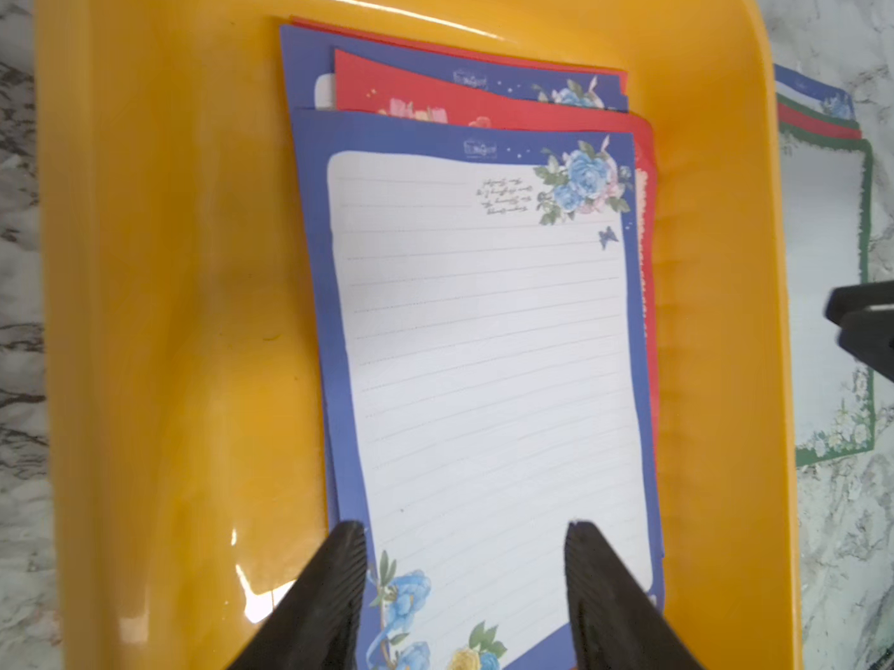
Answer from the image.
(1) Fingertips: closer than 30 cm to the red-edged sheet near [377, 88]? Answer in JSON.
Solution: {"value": true}
